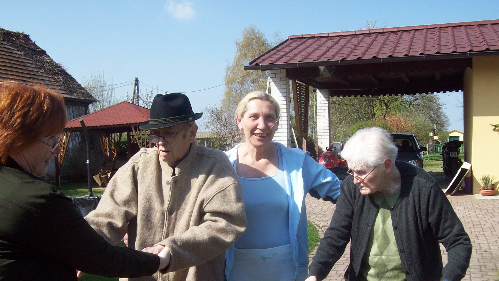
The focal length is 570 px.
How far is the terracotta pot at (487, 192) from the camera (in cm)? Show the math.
Edge pixels: (478, 191), (496, 191)
Real span: about 38.2 cm
Apparent span = 496 - 478 = 18 px
Distance = focal length * real span / apparent span = 570 * 38.2 / 18 = 1209.7 cm
